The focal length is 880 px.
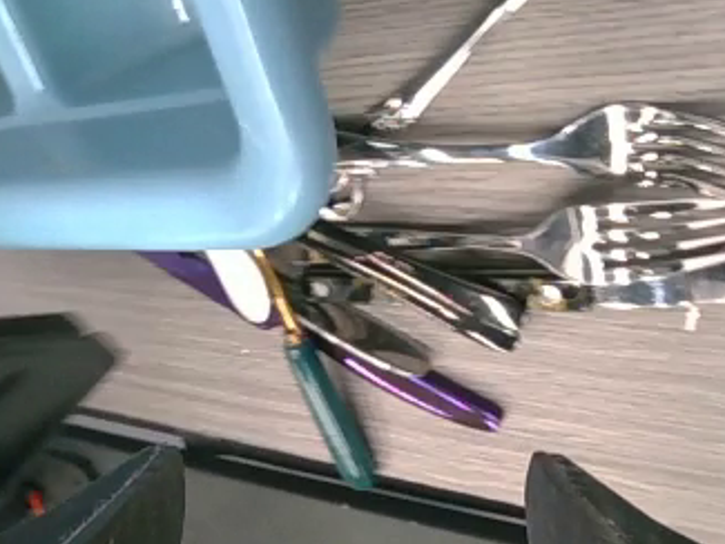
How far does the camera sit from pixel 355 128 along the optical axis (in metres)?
0.283

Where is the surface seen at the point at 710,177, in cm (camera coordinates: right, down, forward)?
(9.1, -2.4, 23.0)

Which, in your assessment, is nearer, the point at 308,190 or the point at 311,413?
the point at 308,190

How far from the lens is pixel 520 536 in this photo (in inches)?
13.74

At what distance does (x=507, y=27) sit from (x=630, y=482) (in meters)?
0.162

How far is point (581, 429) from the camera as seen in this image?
30.0 cm

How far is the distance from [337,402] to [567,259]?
13.0cm

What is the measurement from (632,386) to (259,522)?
23.9 cm

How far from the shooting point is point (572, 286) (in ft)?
0.842

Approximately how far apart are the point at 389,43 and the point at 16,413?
17.4 cm

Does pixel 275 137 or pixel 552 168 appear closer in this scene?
pixel 275 137

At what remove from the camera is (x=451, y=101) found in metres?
0.261

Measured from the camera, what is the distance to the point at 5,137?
10.90 inches

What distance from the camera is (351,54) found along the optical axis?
10.66 inches

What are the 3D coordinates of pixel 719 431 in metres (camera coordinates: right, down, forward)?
(0.112, 0.050, 0.270)

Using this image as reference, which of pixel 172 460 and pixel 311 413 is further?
pixel 311 413

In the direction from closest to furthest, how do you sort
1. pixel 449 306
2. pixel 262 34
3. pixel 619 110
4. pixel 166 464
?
pixel 166 464
pixel 262 34
pixel 619 110
pixel 449 306

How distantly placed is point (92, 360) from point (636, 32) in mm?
209

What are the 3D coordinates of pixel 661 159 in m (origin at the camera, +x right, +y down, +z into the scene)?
(0.079, -0.030, 0.235)

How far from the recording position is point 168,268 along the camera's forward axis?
14.58 inches

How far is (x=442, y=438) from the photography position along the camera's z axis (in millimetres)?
340

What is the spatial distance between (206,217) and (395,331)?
13.7cm

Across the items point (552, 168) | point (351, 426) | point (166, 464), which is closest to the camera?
point (166, 464)
